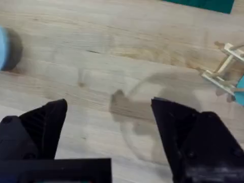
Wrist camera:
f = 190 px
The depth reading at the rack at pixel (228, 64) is 405 mm.
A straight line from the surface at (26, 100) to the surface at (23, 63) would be 95 mm long.
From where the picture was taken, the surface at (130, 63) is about 435 mm away.
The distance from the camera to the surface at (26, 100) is 463 mm.
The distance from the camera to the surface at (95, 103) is 444 mm.
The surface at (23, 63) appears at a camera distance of 463 mm.
